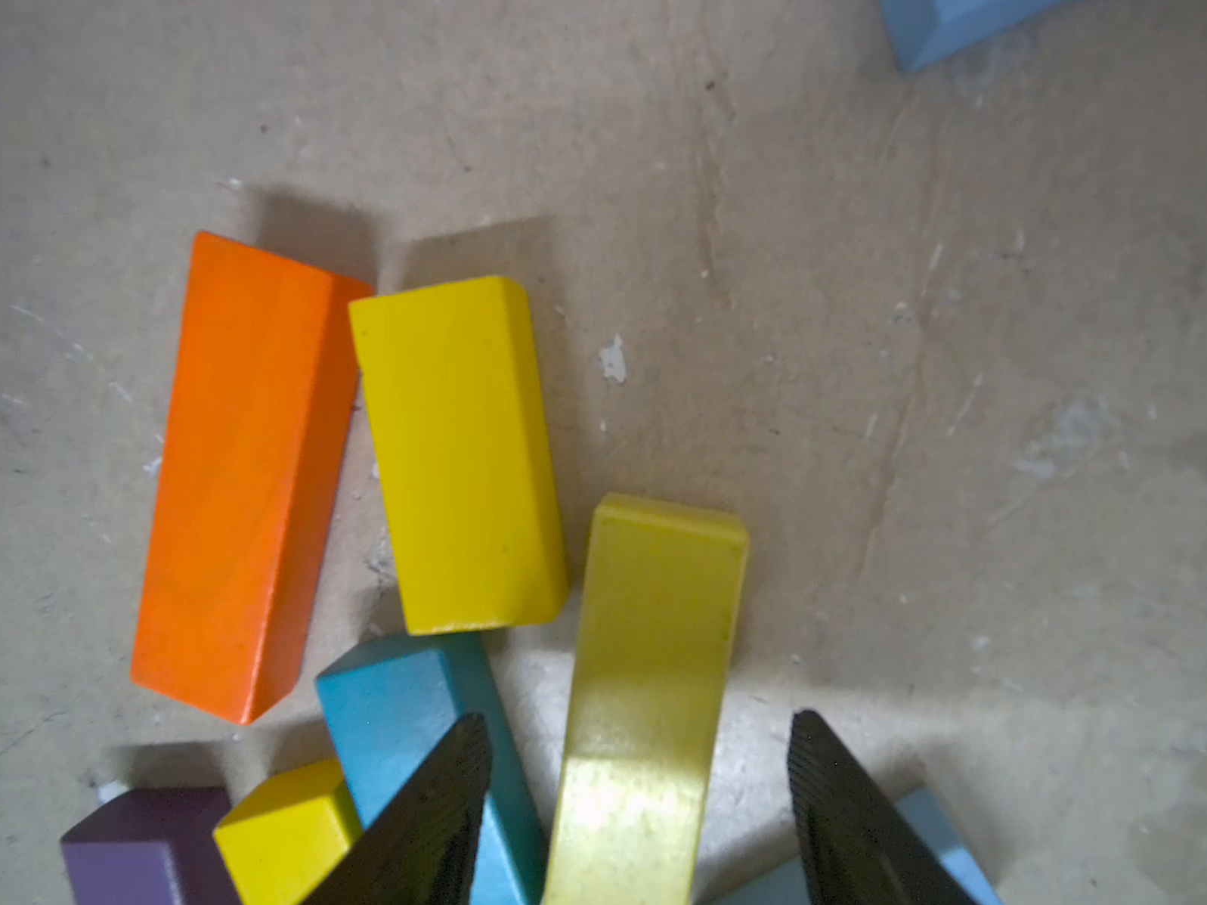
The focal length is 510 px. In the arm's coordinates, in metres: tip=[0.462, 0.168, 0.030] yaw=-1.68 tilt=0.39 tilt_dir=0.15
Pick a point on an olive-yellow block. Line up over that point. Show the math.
Olive-yellow block: at (658, 613)
Where the gripper would land: (638, 731)
Offset right in the image ≈ 0.004 m
Offset up in the image ≈ 0.023 m
Image right, in the arm's axes = (cos(yaw), sin(yaw)) = (cos(-1.68), sin(-1.68)) = (-0.109, -0.994)
Image up, in the arm's axes = (-sin(yaw), cos(yaw)) = (0.994, -0.109)
Move = offset right * image right + offset up * image up = 0.004 * (-0.109, -0.994) + 0.023 * (0.994, -0.109) = (0.022, -0.006) m
Goal = tip + move = (0.462, 0.168) + (0.022, -0.006) = (0.484, 0.162) m
Length of the move = sqrt(0.022^2 + (-0.006)^2) = 0.023 m
Lined up to begin with (within 0.02 m)? 0.023 >= 0.02, so no
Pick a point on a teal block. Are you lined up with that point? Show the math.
Teal block: at (398, 708)
Where the gripper would land: (638, 731)
Offset right in the image ≈ -0.048 m
Offset up in the image ≈ 0.003 m
Image right, in the arm's axes = (cos(yaw), sin(yaw)) = (cos(-1.68), sin(-1.68)) = (-0.109, -0.994)
Image up, in the arm's axes = (-sin(yaw), cos(yaw)) = (0.994, -0.109)
Move = offset right * image right + offset up * image up = -0.048 * (-0.109, -0.994) + 0.003 * (0.994, -0.109) = (0.008, 0.047) m
Goal = tip + move = (0.462, 0.168) + (0.008, 0.047) = (0.470, 0.215) m
Length of the move = sqrt(0.008^2 + 0.047^2) = 0.048 m
Lined up (within 0.02 m)? 0.048 >= 0.02, so no
